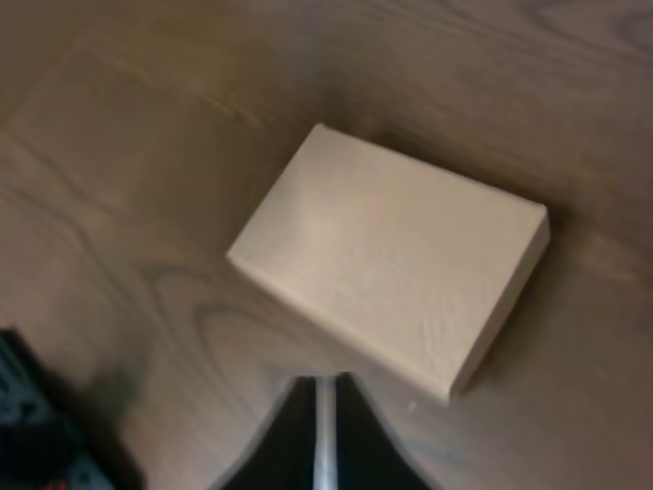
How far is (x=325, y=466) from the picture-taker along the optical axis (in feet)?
1.21

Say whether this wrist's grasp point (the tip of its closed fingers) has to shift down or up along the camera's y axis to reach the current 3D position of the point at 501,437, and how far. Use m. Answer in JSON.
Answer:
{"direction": "down", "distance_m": 0.111}

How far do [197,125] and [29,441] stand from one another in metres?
0.40

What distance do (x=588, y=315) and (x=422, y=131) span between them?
23.0cm

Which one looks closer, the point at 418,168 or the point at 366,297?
the point at 366,297

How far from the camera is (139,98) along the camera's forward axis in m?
0.65

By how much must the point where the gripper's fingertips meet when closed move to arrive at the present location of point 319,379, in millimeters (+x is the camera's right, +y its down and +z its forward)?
(-6, 86, 304)

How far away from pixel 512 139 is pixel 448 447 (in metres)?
0.28

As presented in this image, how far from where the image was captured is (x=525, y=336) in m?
0.35

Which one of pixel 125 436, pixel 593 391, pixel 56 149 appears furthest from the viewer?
pixel 56 149

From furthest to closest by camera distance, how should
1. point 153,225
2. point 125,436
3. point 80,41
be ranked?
point 80,41 > point 153,225 > point 125,436

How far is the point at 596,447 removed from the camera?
31.1 centimetres

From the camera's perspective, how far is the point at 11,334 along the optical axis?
22.01 inches

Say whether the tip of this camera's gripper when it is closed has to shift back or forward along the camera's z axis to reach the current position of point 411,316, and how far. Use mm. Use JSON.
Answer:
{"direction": "forward", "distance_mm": 191}

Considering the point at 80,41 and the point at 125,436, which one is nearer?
the point at 125,436

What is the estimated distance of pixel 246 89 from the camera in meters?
0.57

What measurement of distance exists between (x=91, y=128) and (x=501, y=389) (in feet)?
2.14

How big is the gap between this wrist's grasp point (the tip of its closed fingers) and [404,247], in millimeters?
220

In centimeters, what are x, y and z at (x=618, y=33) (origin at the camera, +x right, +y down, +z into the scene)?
(27.9, -20.3, 42.0)

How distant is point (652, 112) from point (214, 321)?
0.45m

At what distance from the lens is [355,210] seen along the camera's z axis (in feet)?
1.08

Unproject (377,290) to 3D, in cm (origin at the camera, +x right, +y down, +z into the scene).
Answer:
(3.5, 3.1, 30.0)

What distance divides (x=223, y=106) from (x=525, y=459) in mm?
507

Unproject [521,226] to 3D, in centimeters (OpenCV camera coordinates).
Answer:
(12.5, -1.2, 28.3)

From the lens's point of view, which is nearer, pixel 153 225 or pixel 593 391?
pixel 593 391

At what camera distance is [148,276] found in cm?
51.4

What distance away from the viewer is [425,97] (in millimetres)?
470
